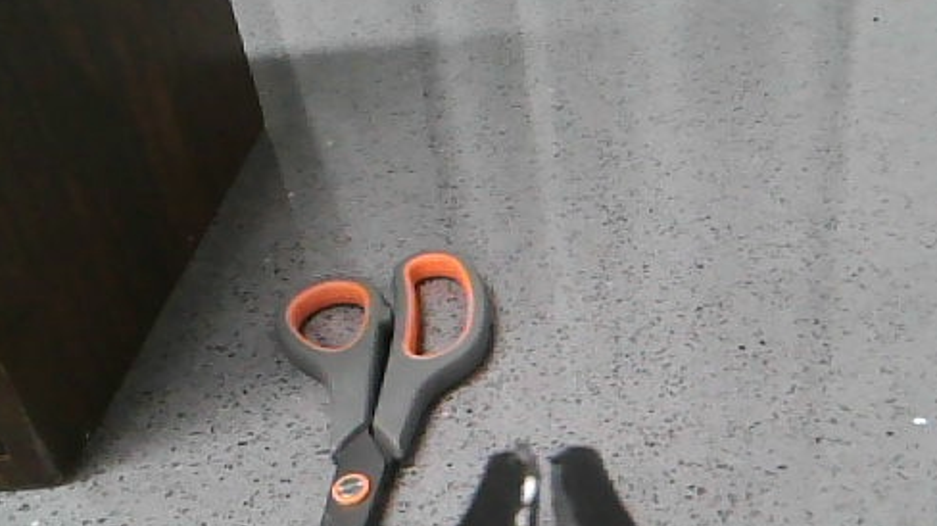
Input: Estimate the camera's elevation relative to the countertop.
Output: 211 millimetres
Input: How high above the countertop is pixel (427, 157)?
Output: 0 millimetres
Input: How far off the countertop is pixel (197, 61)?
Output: 62 millimetres
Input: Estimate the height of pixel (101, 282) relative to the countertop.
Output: 37 millimetres
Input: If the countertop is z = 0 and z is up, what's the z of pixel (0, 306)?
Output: 64 millimetres
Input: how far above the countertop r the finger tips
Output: 118 millimetres
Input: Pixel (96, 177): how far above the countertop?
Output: 66 millimetres
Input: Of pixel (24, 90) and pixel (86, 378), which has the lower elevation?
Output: Pixel (86, 378)
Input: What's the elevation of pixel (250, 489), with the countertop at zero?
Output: 0 millimetres
